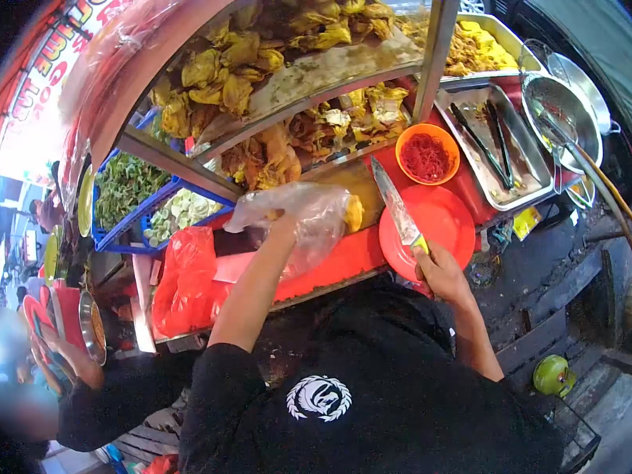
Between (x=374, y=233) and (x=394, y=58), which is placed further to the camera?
(x=374, y=233)

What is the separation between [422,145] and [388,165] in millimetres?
106

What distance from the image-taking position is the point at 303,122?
54.7 centimetres

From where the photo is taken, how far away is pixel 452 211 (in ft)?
1.63

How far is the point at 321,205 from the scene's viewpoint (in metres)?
0.45

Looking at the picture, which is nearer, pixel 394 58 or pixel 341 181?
pixel 394 58

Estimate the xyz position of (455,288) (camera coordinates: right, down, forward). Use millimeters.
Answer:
(220, 81, 334)

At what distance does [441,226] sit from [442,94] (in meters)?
0.33

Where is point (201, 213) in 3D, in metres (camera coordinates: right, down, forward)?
(-0.334, -0.069, 0.646)

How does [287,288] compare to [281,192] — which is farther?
[287,288]

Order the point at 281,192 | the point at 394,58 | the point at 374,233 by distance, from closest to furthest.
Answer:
the point at 394,58 < the point at 281,192 < the point at 374,233

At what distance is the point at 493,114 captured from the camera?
1.580 ft

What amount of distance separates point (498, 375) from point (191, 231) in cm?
72.8

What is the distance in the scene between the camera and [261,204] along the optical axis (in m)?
0.46

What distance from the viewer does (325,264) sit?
552 millimetres

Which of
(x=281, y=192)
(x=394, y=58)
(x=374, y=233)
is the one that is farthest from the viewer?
(x=374, y=233)

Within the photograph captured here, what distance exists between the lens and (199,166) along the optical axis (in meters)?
0.40

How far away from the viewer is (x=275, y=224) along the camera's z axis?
0.43 meters

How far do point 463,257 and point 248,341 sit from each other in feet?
1.57

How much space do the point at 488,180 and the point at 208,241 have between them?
0.69 m

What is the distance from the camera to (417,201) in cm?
54.4

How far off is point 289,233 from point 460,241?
373 millimetres

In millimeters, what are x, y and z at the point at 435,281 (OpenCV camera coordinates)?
(190, 70, 352)
